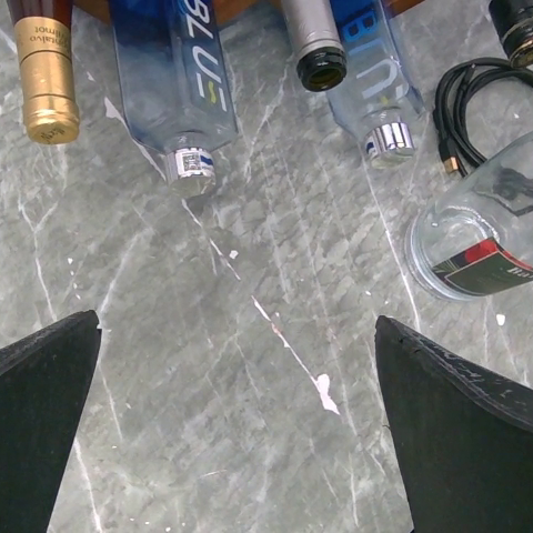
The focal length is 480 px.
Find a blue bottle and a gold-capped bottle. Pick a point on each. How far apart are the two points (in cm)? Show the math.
Blue bottle: pixel (169, 56), depth ~ 32.1 cm
Gold-capped bottle: pixel (51, 63), depth ~ 25.7 cm
Difference in the image plane ~ 6.2 cm
Depth difference = 32.1 - 25.7 = 6.4 cm
Total distance = sqrt(difference in the image plane**2 + depth difference**2) = sqrt(6.2**2 + 6.4**2) = 8.9 cm
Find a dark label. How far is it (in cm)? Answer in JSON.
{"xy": [483, 271], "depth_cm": 34.2}
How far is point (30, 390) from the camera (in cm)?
10.5
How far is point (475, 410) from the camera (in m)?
0.081
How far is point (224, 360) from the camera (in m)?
0.372
